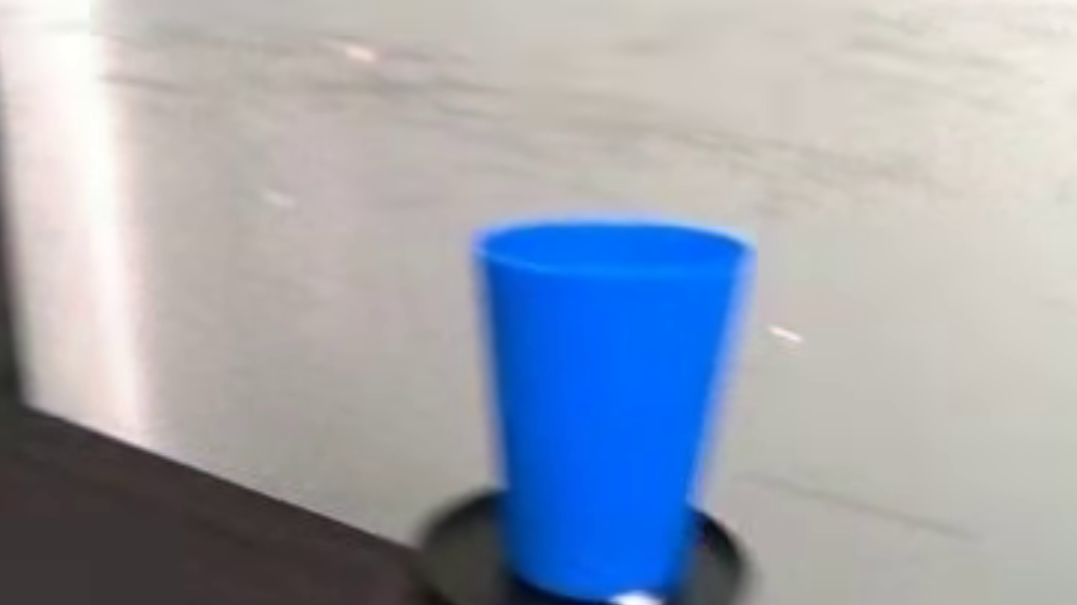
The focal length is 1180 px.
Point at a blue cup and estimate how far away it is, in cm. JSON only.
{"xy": [610, 311], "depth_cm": 24.7}
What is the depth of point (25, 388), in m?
0.95
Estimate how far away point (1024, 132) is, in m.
0.55
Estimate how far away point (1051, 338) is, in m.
0.57
